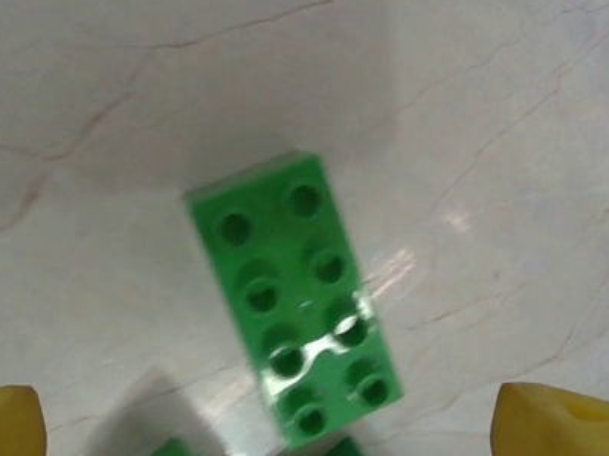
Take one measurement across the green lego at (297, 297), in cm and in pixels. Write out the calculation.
Physical size ≈ 3.1 cm
Edges: (236, 322), (360, 273)
Size in the image = sqrt((360 - 236)^2 + (322 - 273)^2) = 133 px
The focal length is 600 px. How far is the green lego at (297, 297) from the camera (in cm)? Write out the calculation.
Distance = focal length * physical size / size in the image = 600 * 3.1 / 133 = 14.0 cm
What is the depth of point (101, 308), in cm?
14.7
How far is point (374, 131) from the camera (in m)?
0.154
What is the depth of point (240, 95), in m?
0.147
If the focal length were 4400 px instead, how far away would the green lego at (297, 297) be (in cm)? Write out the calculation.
Distance = focal length * physical size / size in the image = 4400 * 3.1 / 133 = 102.6 cm
